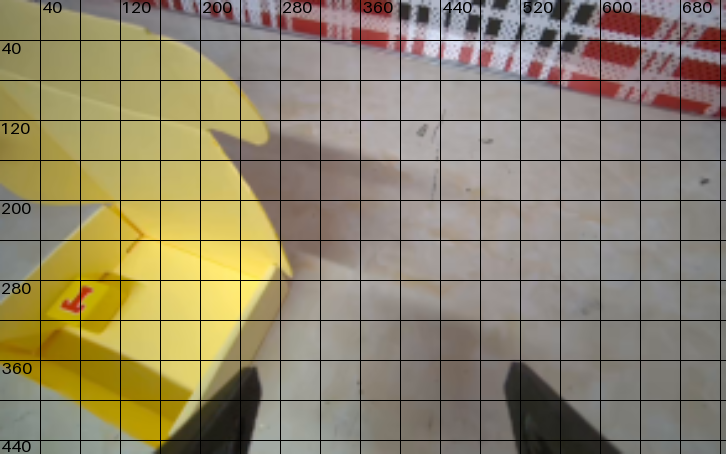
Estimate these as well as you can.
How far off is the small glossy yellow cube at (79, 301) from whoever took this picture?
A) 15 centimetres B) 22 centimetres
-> B)
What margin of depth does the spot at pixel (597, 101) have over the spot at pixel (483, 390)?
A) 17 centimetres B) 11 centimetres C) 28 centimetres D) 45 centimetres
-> A)
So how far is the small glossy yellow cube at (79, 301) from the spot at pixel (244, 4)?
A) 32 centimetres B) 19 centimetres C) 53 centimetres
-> C)
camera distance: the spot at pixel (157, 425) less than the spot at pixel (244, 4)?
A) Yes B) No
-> A)
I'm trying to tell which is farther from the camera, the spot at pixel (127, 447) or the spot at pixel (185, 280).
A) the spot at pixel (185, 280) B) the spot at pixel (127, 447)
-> A)
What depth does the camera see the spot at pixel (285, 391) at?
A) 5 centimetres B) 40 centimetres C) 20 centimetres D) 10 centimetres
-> C)
